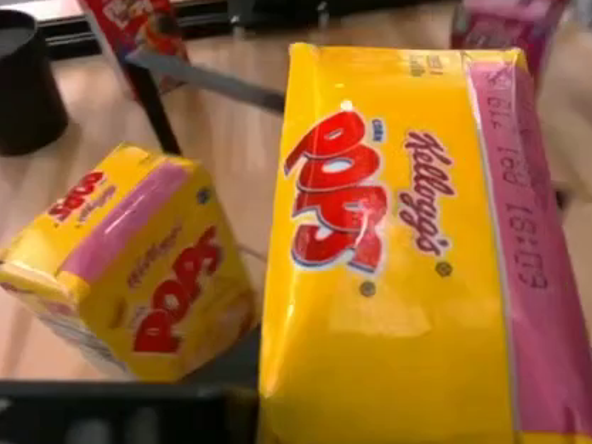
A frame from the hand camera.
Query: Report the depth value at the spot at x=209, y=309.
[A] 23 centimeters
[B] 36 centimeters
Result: A
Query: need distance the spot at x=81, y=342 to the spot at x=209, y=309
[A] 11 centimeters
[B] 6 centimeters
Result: B
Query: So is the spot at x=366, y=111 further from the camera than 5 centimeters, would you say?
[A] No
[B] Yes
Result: B
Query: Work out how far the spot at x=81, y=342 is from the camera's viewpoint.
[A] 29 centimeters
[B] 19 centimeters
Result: B
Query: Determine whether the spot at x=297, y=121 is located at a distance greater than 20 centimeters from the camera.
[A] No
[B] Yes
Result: A
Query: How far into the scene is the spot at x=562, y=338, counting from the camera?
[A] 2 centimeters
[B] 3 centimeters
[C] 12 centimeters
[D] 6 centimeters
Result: D
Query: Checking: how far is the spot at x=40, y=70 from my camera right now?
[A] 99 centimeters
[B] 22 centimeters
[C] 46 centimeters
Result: C
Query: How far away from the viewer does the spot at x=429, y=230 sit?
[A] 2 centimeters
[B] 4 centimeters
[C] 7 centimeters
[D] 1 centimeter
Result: C
